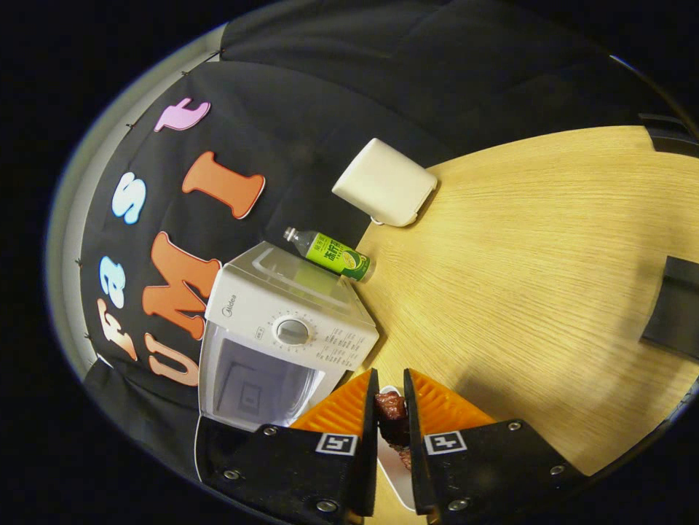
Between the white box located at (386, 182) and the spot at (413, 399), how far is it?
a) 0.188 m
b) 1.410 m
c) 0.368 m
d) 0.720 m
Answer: c)
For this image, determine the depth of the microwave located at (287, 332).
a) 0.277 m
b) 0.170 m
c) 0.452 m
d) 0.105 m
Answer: a)
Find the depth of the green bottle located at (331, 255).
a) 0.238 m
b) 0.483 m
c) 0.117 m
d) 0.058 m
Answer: b)
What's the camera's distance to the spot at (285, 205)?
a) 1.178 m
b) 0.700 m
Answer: b)
